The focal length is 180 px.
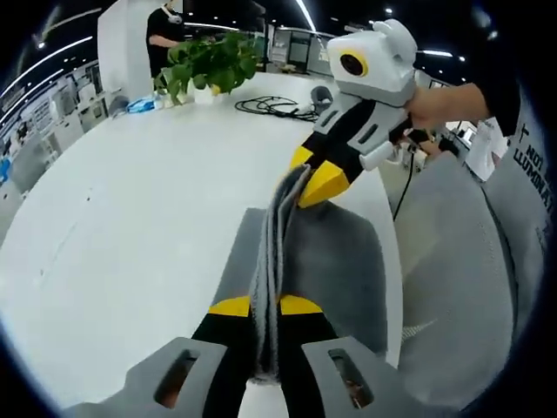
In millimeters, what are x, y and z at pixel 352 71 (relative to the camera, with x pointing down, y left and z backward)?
(-121, -69, -113)

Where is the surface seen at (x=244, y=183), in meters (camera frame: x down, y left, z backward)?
(-0.050, 0.046, -0.306)

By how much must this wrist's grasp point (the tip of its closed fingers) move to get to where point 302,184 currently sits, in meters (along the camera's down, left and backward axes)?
(-0.074, -0.027, -0.025)

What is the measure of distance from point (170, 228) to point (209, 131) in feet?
0.998

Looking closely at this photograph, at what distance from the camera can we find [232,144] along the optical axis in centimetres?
38.4

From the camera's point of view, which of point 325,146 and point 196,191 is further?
point 196,191

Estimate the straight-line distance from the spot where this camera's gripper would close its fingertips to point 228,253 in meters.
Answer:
0.108

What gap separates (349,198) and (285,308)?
0.270 m

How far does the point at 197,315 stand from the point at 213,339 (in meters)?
0.130

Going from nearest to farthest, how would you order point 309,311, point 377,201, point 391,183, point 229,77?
point 309,311 < point 377,201 < point 229,77 < point 391,183

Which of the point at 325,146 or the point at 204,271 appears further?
the point at 204,271

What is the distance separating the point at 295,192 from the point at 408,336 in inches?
9.91

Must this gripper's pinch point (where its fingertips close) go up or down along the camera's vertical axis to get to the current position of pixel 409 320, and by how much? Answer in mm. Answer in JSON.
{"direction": "down", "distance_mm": 102}

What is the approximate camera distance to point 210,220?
0.814 feet

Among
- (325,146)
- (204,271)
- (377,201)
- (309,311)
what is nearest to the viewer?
(309,311)

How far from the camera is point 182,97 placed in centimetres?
55.2

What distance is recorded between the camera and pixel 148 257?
19.9 centimetres

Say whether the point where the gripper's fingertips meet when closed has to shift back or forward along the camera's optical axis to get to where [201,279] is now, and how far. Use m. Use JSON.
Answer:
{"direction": "forward", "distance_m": 0.069}

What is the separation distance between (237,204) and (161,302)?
6.87 inches

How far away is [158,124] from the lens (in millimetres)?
457

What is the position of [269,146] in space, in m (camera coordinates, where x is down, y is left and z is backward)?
(-0.146, 0.007, -0.392)

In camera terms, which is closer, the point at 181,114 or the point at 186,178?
the point at 186,178

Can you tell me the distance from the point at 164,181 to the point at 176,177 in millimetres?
23

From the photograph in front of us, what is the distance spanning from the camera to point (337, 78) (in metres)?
0.138

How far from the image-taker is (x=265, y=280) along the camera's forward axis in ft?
0.308

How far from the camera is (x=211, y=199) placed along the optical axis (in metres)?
0.274

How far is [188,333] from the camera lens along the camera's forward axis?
149 millimetres
